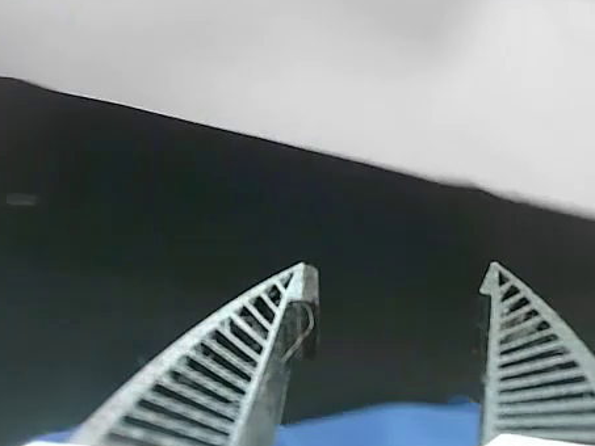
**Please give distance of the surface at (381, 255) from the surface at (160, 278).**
About 177 mm

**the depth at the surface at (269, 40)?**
About 483 mm

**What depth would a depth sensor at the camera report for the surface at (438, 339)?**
About 453 mm

